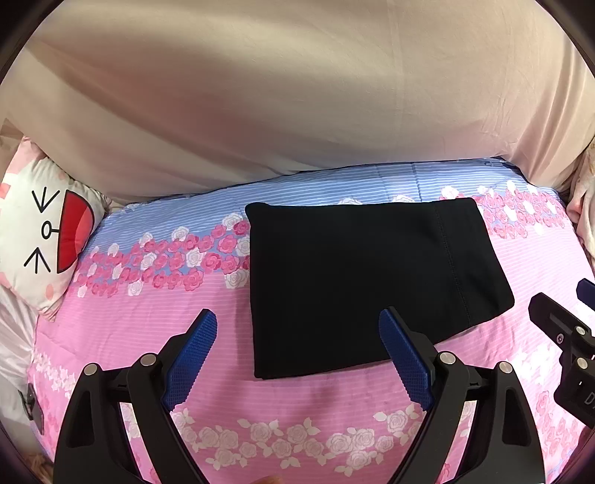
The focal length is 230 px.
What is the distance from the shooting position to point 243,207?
1.263 feet

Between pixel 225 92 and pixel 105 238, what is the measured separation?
462 millimetres

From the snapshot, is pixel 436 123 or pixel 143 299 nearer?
pixel 436 123

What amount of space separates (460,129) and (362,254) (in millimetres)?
235

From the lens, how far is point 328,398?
8.00 inches

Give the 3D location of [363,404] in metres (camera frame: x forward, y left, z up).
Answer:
(0.193, -0.067, -0.160)

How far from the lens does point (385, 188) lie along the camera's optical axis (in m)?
0.359

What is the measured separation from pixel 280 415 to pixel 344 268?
0.585ft

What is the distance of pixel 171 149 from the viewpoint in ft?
0.988

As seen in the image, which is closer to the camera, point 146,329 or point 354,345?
point 354,345

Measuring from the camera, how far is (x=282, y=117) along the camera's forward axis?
0.760ft

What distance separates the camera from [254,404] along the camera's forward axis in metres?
0.207

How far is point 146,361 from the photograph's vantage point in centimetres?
6.4

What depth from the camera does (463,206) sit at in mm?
249

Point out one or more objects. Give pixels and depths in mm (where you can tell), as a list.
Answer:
- cartoon-face pillow (41, 238)
- bed (123, 335): 266 mm
- beige cloth (298, 93): 199 mm
- pants (368, 283): 238 mm

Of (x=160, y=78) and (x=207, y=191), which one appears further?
(x=207, y=191)

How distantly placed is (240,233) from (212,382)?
22.2cm

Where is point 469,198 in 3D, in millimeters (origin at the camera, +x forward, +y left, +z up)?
(253, -241, 72)
